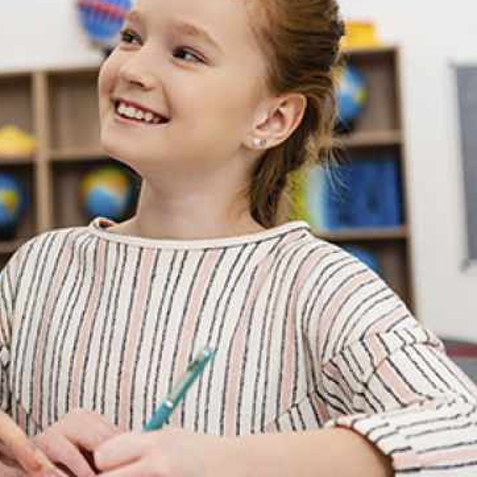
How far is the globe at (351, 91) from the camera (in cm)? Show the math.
Edges: (346, 65), (346, 124)
True size ~ 26.4 cm
Apparent size = 124 - 65 = 59 px
Focal length ~ 920 px
Distance = focal length * true size / apparent size = 920 * 26.4 / 59 = 411.7 cm
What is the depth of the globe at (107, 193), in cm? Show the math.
Edges: (112, 165), (112, 220)
True size ~ 24.9 cm
Apparent size = 220 - 165 = 55 px
Distance = focal length * true size / apparent size = 920 * 24.9 / 55 = 416.5 cm
